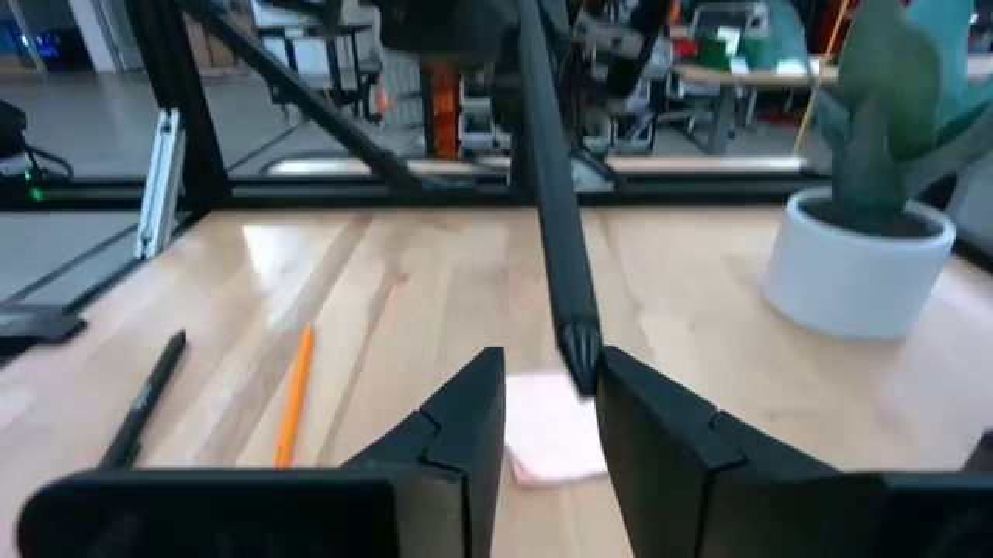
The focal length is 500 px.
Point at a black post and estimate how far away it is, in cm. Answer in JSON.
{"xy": [208, 169], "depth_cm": 52.8}
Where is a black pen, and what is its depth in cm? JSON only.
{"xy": [126, 447], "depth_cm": 25.4}
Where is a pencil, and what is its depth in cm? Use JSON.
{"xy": [290, 419], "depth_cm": 27.5}
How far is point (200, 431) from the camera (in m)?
0.272
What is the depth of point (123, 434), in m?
0.259
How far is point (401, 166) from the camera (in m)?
0.535
